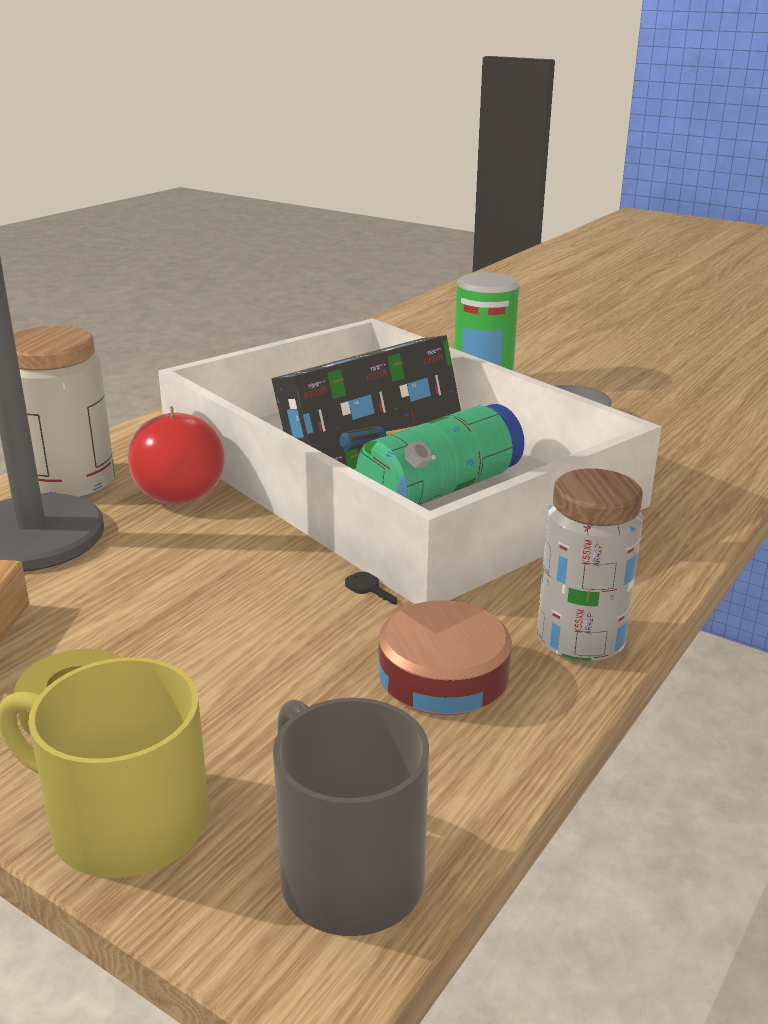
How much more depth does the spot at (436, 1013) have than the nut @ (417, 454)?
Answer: 62.1 cm
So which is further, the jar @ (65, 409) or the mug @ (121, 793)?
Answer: the jar
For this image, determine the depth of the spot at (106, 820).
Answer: 50.2 cm
